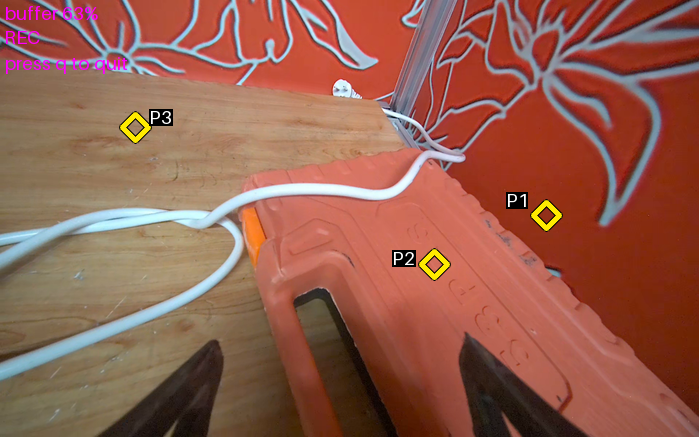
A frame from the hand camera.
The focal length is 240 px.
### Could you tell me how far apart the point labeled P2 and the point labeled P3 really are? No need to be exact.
33 centimeters

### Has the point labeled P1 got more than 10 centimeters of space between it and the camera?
yes

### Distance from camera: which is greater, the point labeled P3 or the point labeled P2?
the point labeled P3

